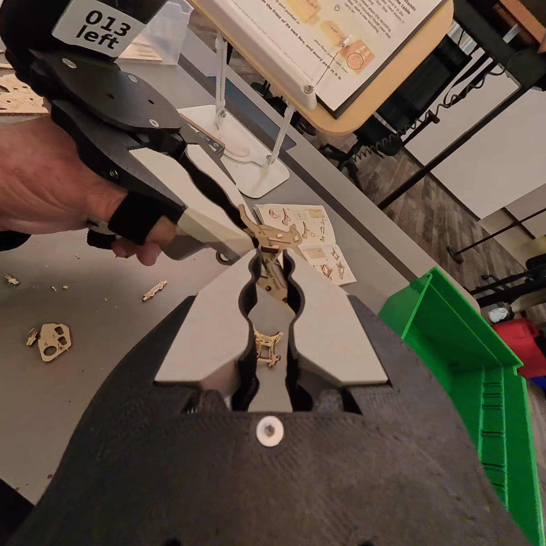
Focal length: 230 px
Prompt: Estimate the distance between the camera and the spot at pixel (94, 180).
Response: 13.2 cm

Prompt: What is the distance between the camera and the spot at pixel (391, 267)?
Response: 53.3 cm

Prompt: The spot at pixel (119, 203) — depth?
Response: 13.4 cm

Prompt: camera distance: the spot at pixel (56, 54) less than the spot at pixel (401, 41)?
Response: yes

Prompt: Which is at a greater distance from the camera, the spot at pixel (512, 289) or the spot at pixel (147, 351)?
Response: the spot at pixel (512, 289)

